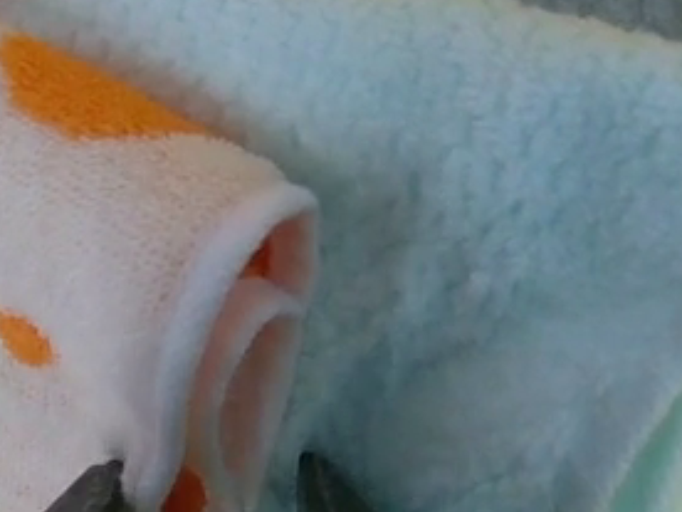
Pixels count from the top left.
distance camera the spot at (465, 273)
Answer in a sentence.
The depth of the spot at (465, 273) is 11.5 centimetres.
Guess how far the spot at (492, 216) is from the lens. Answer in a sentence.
In this image, the depth of the spot at (492, 216) is roughly 11.1 centimetres.
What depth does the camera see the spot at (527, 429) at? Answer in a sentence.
The camera sees the spot at (527, 429) at a depth of 11.5 centimetres.
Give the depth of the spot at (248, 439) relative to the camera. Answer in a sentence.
The depth of the spot at (248, 439) is 12.6 centimetres.
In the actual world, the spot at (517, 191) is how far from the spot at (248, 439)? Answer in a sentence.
The real-world distance between the spot at (517, 191) and the spot at (248, 439) is approximately 4.6 centimetres.
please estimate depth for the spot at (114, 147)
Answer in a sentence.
The camera sees the spot at (114, 147) at a depth of 11.8 centimetres.
